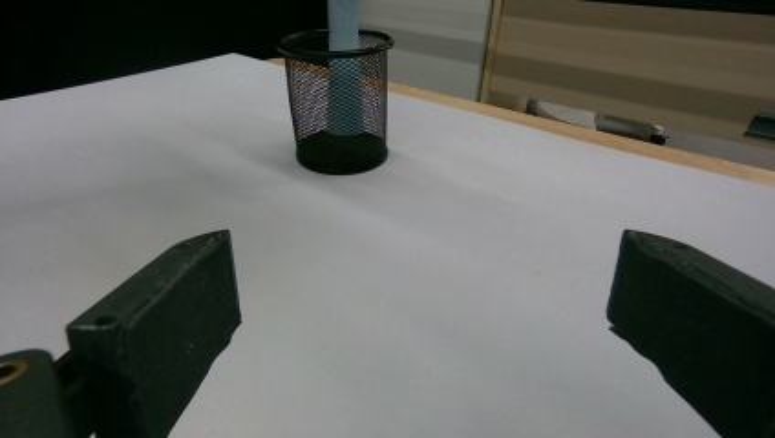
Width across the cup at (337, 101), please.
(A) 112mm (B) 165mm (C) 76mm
C
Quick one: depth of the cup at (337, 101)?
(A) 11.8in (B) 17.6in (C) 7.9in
A
